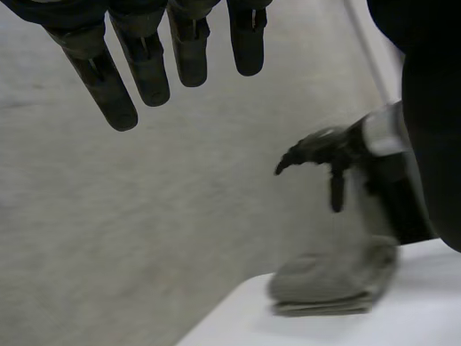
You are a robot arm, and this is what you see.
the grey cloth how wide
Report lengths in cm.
Roughly 10.7 cm.
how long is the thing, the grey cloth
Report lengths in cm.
I'd put the grey cloth at 22.0 cm.
